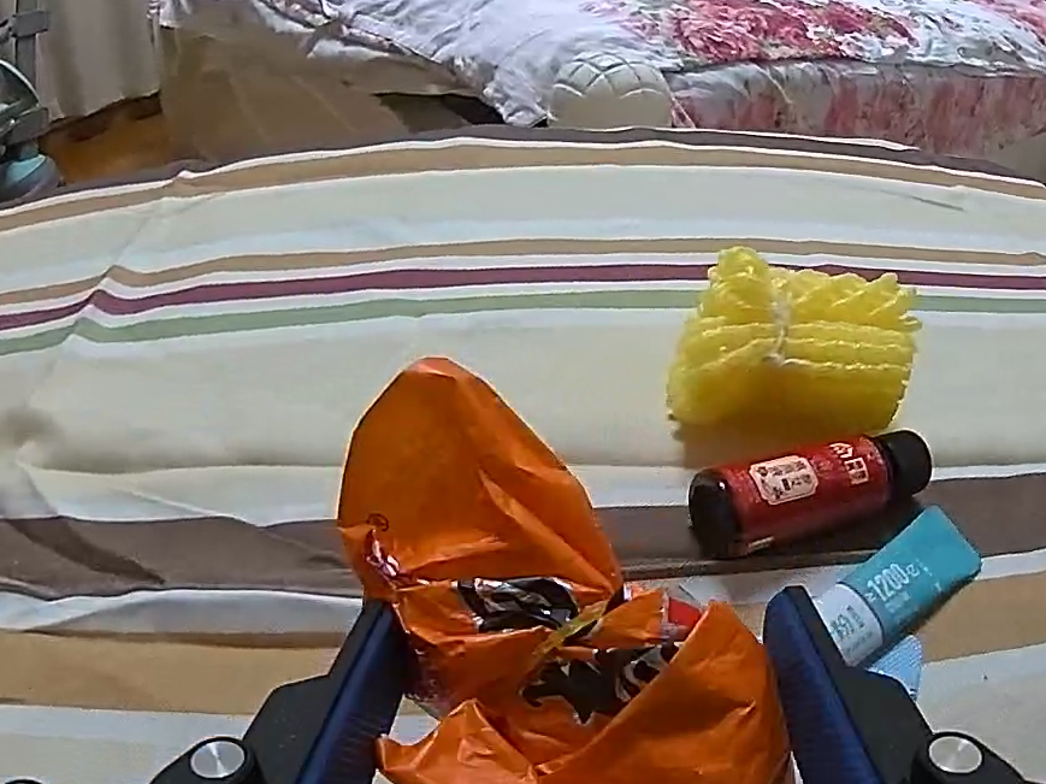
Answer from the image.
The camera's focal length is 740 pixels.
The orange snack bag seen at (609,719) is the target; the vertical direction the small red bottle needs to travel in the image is down.
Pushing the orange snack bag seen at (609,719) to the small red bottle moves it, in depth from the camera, farther
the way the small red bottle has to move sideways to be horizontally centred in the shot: left.
